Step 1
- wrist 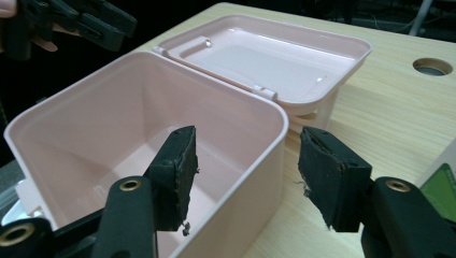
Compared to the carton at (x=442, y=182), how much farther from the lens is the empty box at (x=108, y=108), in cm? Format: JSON {"value_cm": 7.5}
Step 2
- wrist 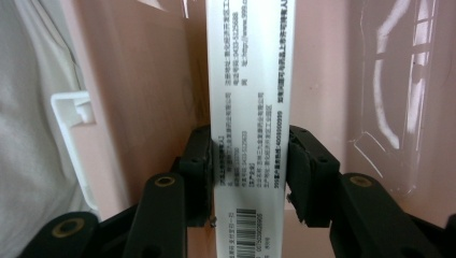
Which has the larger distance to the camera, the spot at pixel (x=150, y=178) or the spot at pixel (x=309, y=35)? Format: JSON {"value": "spot at pixel (x=309, y=35)"}
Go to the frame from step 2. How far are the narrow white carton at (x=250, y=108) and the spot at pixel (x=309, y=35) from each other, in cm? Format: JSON {"value_cm": 10.8}
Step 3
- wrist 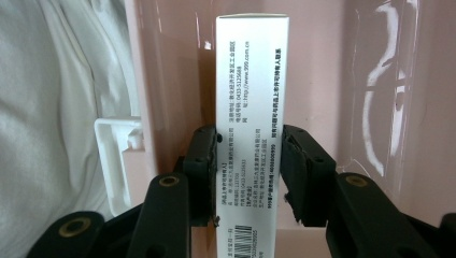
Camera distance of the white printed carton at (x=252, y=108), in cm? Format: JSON {"value_cm": 9.0}
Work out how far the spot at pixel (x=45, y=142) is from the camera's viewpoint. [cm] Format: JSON {"value_cm": 18.3}
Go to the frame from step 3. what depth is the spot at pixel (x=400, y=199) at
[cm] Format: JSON {"value_cm": 19.2}
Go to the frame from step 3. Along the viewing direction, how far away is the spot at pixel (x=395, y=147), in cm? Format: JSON {"value_cm": 18.3}
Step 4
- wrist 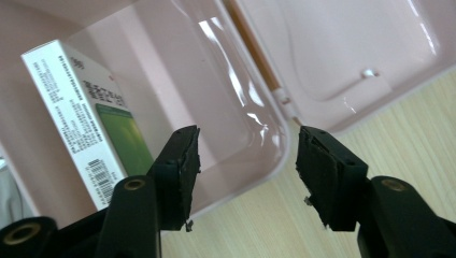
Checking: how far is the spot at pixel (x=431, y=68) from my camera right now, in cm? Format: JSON {"value_cm": 18.2}
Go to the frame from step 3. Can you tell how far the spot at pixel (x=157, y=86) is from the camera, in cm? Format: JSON {"value_cm": 7.6}
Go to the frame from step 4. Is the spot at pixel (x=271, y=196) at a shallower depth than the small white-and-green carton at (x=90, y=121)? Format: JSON {"value": false}
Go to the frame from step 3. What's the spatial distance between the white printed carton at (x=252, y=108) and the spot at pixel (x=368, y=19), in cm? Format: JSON {"value_cm": 13.7}
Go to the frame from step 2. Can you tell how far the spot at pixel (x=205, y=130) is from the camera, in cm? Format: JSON {"value_cm": 9.3}
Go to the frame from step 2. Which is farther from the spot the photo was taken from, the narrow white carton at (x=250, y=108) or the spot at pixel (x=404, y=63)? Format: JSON {"value": "spot at pixel (x=404, y=63)"}
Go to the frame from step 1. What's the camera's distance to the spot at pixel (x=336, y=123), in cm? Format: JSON {"value_cm": 31.6}
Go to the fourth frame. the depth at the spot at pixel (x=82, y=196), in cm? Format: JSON {"value_cm": 17.4}
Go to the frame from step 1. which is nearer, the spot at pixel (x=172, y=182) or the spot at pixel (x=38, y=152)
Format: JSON {"value": "spot at pixel (x=172, y=182)"}
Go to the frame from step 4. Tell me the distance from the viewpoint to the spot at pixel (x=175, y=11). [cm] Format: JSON {"value_cm": 26.3}
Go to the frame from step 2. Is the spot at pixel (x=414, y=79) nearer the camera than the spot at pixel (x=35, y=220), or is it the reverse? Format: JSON {"value": "spot at pixel (x=414, y=79)"}
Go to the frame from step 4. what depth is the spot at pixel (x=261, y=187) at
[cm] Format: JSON {"value_cm": 27.1}
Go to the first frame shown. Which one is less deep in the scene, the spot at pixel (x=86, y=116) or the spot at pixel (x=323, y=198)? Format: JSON {"value": "spot at pixel (x=323, y=198)"}
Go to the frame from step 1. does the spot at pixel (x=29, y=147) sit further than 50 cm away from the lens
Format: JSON {"value": false}
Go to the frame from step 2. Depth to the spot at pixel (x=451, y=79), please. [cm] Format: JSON {"value_cm": 14.7}
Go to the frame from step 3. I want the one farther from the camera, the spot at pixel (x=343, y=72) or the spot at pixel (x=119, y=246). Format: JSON {"value": "spot at pixel (x=343, y=72)"}
